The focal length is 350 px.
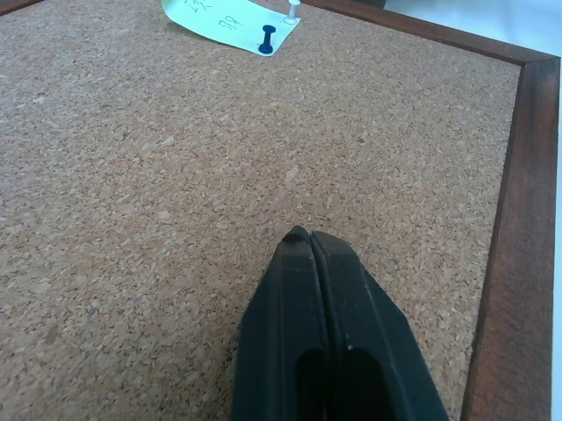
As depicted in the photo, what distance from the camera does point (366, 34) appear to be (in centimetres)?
20.3

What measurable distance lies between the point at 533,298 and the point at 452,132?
0.253ft

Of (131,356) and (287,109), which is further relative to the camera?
(287,109)

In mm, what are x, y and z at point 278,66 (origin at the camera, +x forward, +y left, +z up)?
(173, 1, 74)

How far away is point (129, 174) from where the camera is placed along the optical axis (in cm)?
12.0

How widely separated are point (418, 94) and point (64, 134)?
0.509 feet

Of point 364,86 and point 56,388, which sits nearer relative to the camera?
point 56,388

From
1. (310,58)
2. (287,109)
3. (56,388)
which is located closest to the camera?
(56,388)

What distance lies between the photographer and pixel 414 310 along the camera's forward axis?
9.7 cm

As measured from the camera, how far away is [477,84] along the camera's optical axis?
0.176m

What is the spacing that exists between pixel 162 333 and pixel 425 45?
0.206 metres

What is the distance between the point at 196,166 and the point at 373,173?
0.065 meters

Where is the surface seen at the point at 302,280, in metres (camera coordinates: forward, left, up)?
(0.074, -0.005, -0.014)

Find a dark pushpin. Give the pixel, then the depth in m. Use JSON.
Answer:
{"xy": [267, 39], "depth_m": 0.181}

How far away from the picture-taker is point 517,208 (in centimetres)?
12.4

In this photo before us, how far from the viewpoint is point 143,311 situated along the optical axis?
0.091 m

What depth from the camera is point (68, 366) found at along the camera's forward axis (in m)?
0.081

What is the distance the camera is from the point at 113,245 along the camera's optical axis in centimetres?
10.3
